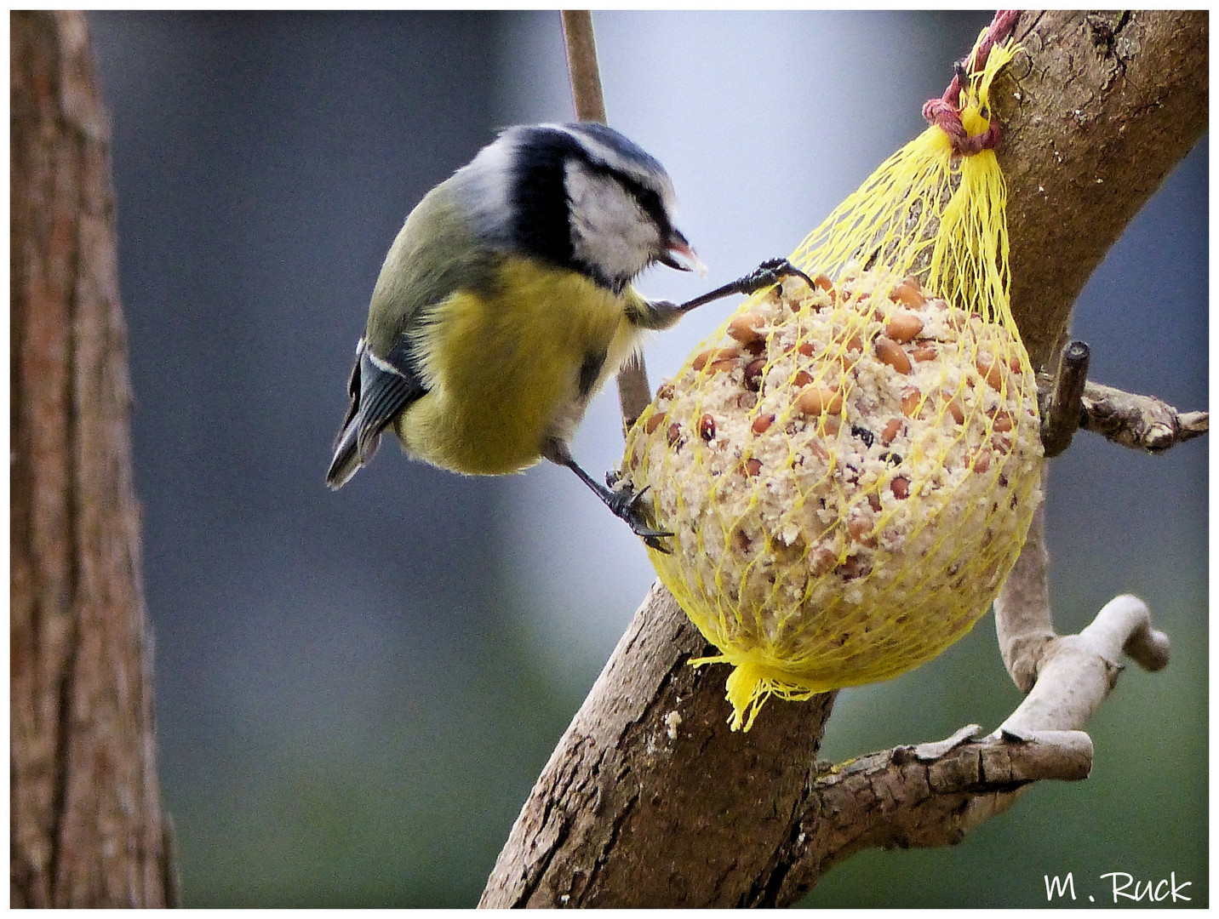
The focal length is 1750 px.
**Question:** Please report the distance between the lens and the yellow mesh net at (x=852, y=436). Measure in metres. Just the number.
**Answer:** 0.260

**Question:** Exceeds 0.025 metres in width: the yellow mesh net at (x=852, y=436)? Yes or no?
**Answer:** Yes.

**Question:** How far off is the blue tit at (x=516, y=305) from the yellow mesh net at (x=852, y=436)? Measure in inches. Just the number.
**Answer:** 3.2

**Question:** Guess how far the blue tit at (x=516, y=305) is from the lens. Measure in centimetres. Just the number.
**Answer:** 31.6

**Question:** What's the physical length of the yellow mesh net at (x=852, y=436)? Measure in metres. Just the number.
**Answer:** 0.109

